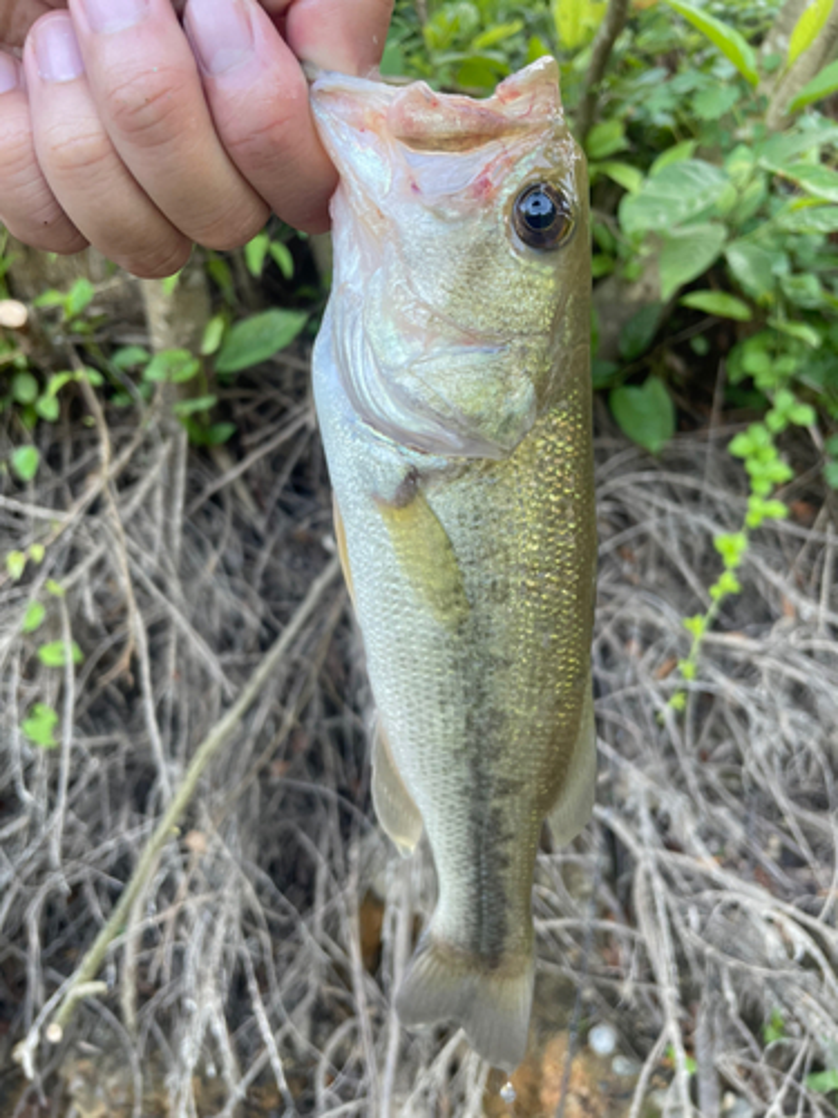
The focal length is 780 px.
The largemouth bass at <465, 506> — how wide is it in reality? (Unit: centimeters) 5.2 centimeters
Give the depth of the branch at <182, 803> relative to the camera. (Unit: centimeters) 26.0 centimeters
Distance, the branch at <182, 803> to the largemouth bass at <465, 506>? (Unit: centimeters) 16.1 centimeters
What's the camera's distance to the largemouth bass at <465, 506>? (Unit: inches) 6.4 inches
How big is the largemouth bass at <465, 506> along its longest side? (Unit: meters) 0.200 meters
